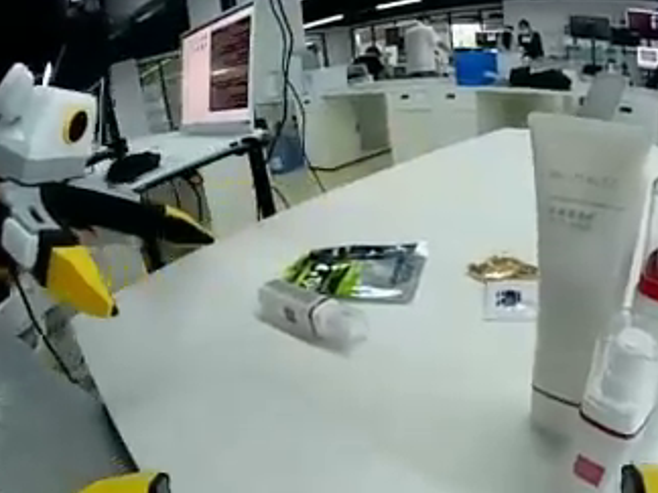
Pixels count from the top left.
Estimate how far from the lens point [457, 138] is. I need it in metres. 2.71 meters
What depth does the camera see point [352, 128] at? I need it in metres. 3.96 meters
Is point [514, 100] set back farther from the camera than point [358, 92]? no
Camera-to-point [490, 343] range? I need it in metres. 0.32 meters
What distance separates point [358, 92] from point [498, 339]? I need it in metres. 3.28 meters
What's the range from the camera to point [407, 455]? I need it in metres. 0.24 meters
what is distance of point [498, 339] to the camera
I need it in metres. 0.32 meters
